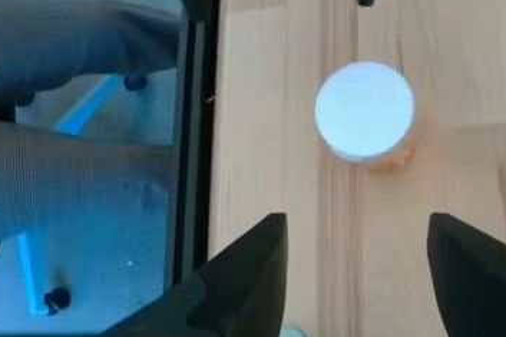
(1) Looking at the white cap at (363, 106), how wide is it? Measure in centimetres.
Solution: 4.5 centimetres.
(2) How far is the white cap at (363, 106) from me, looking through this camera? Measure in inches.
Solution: 8.4 inches.
